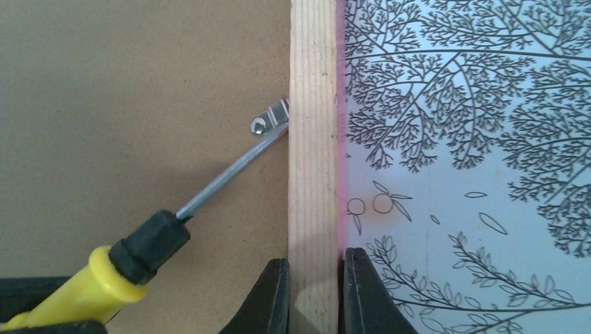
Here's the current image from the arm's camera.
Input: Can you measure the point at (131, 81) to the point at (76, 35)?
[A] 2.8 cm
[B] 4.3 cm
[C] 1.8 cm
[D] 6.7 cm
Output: B
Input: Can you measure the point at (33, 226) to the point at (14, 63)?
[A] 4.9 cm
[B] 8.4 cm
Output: B
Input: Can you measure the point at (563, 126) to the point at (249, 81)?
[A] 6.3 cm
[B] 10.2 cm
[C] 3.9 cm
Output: B
